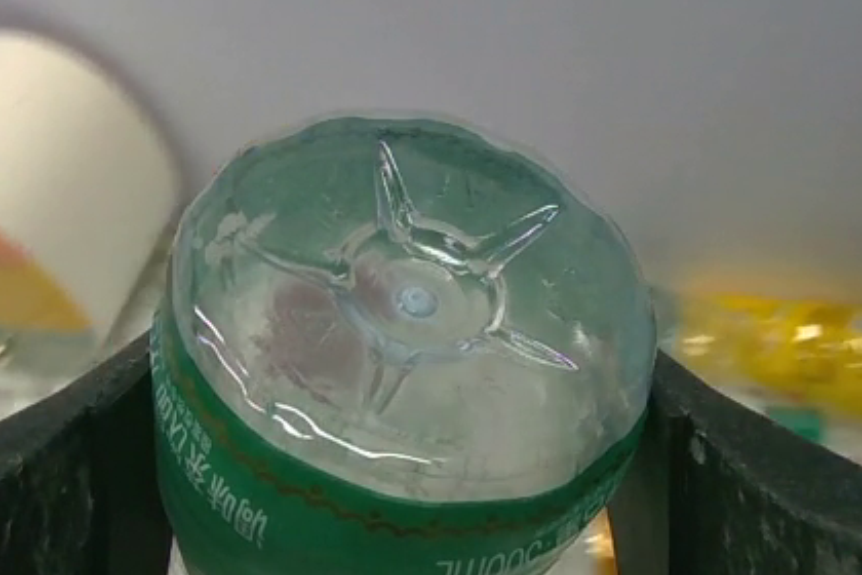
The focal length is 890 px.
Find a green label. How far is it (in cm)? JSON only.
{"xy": [368, 565], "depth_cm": 9.4}
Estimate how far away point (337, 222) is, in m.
0.111
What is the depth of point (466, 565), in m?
0.096
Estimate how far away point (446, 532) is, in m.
0.092
